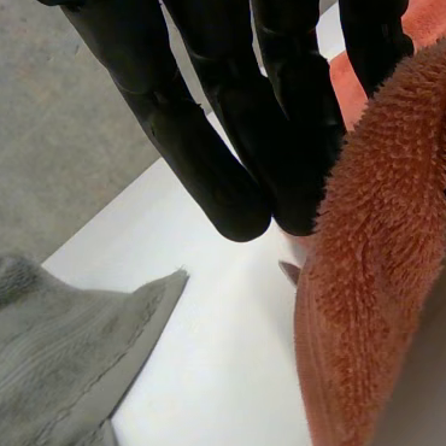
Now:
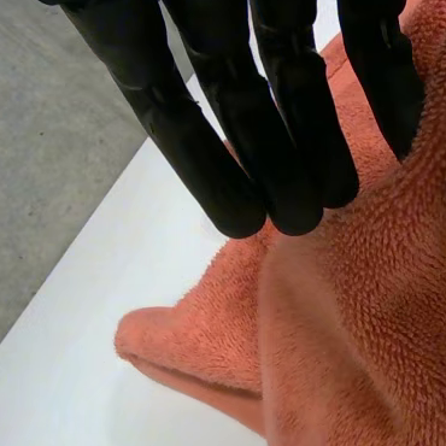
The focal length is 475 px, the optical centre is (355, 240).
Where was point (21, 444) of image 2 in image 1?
[146, 223]
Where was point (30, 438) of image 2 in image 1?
[154, 220]
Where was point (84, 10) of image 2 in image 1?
on the gripper
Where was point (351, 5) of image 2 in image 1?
on the gripper
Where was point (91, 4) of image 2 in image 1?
on the gripper
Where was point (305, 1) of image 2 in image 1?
on the gripper
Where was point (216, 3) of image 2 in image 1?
on the gripper
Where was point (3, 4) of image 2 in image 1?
out of view
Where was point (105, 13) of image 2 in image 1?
on the gripper
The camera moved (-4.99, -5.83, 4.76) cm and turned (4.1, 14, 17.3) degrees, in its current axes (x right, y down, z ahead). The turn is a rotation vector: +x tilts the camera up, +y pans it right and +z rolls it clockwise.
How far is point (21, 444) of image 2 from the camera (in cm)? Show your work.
Same point in image 1: (146, 223)
Lens distortion: too large to triangulate
Depth ≈ 34.0 cm
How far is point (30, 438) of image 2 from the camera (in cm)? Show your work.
Same point in image 1: (154, 220)
Lens distortion: small
Without the rotation = (154, 220) rotated by (-4.1, -14, -17.3) degrees = (8, 343)
Disparity in y = 343 − 438 = -95 px
Pixels from centre = 343 − 240 = 103 px
Depth = (focal length × move down − pixels from centre × move ahead) ÷ disparity = (475 × (-5.83) − 103 × 4.76) ÷ (-95) = (-2769.25 − 490.28) ÷ (-95) = -3259.53 ÷ (-95) = 34.3 cm
